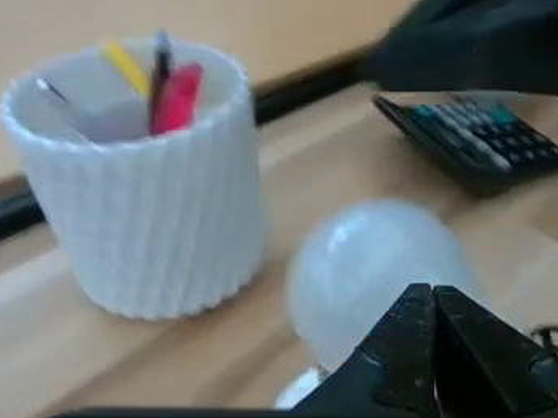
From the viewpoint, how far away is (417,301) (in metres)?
0.09

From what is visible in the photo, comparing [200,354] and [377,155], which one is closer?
[200,354]

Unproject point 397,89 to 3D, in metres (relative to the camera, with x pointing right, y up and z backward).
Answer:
(0.040, 0.040, -0.170)

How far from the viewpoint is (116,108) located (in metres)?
0.31

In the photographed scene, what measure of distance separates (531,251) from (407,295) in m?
0.29

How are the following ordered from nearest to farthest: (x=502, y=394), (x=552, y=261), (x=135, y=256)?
(x=502, y=394)
(x=135, y=256)
(x=552, y=261)

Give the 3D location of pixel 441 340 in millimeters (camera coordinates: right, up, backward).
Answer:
(27, -22, -83)

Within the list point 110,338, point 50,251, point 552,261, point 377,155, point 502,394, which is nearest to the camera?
point 502,394

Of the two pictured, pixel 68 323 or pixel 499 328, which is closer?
pixel 499 328

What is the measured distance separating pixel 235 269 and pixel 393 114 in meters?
0.19

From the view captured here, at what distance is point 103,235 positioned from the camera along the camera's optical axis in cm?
26.6

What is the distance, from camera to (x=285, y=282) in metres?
0.33

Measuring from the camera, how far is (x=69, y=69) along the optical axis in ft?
1.01

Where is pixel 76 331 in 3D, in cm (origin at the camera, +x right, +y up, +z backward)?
(-11.0, -6.9, -30.9)

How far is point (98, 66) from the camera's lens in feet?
1.03

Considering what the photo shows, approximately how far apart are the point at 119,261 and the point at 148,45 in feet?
0.42

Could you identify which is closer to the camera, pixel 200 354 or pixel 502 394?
pixel 502 394

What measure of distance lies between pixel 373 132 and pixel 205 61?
0.20 metres

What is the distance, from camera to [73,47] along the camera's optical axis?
625 mm

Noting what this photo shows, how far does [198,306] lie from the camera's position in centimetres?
30.3

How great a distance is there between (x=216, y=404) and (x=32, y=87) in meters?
0.18

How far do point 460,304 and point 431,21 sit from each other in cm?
11.1

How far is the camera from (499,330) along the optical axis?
7.6cm
